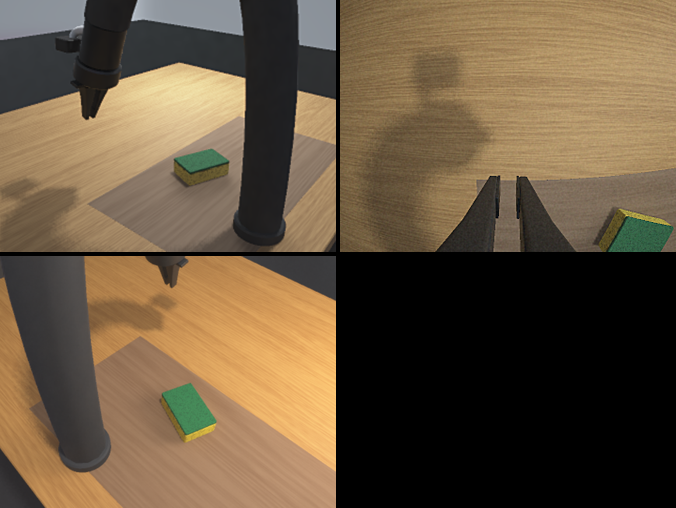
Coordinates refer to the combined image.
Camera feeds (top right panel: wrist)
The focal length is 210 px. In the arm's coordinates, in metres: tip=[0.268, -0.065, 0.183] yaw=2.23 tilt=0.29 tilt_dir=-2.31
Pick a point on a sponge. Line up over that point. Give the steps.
Sponge: pixel (635, 237)
Going straight down, the gripper lands at: (514, 148)
Error right in the picture ≈ 0.173 m
Error up in the picture ≈ -0.125 m
Picture right, in the arm's axes = (cos(yaw), sin(yaw)) = (cos(2.23), sin(2.23)) = (-0.612, 0.790)
Picture up, in the arm's axes = (-sin(yaw), cos(yaw)) = (-0.790, -0.612)
Move = error right * picture right + error up * picture up = 0.173 * (-0.612, 0.790) + (-0.125) * (-0.790, -0.612) = (-0.007, 0.213) m
New position = tip + move = (0.268, -0.065) + (-0.007, 0.213) = (0.261, 0.148) m
Distance to move = sqrt((-0.007)^2 + 0.213^2) = 0.213 m
Lined up to begin with (within 0.02 m)? 0.213 >= 0.02, so no
